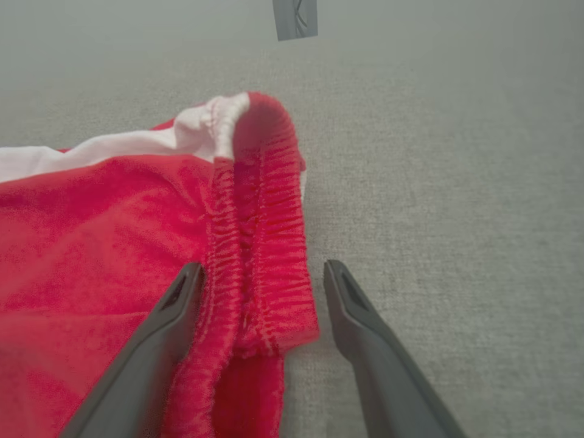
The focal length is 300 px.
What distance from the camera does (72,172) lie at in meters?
0.127

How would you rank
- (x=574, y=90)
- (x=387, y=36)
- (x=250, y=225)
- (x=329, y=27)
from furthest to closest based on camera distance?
1. (x=329, y=27)
2. (x=387, y=36)
3. (x=574, y=90)
4. (x=250, y=225)

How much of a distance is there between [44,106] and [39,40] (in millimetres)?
450

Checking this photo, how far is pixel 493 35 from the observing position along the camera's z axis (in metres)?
0.236

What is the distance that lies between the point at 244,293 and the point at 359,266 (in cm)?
4.7

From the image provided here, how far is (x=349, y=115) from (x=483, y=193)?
8.2 cm

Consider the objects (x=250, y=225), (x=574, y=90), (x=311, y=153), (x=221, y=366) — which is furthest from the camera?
(x=574, y=90)

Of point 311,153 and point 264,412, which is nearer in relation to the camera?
point 264,412

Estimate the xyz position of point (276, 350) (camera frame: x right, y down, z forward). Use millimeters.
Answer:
(-5, 42, 92)

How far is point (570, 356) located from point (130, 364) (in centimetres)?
12.9

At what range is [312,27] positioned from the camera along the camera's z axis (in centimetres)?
54.8

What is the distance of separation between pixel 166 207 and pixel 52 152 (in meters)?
0.082

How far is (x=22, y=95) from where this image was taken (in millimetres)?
282

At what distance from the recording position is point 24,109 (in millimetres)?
254

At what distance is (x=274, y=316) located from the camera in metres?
0.093

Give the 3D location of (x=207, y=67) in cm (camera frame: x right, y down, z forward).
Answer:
(-7.2, -12.7, 25.2)

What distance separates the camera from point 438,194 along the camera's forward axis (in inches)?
5.45

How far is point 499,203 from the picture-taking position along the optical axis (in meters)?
0.134

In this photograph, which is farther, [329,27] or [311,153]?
[329,27]

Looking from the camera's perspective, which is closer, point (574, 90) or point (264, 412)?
point (264, 412)

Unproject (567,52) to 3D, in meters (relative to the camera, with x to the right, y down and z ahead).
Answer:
(0.180, -0.109, 0.213)

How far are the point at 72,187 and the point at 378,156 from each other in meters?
0.146

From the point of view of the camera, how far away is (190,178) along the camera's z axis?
116 mm
